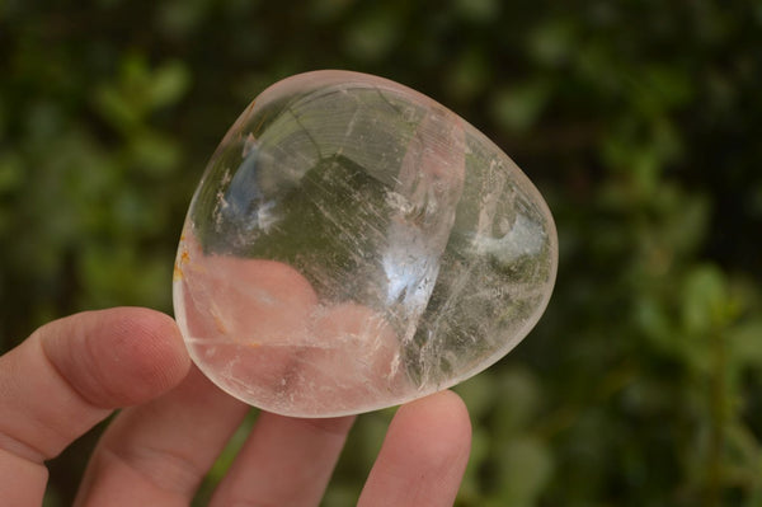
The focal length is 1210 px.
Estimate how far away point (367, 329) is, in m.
0.222
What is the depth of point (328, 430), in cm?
24.7
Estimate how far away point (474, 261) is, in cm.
22.3
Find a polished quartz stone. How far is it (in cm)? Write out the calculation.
Pixel: (357, 250)
Edge pixels: (174, 281), (548, 216)
Size in pixels = √((548 - 174)² + (281 - 216)²) = 380 px
True size ≈ 7.0 cm
Depth = focal length · true size / size in pixels = 1210 · 7.0 / 380 = 22.3 cm
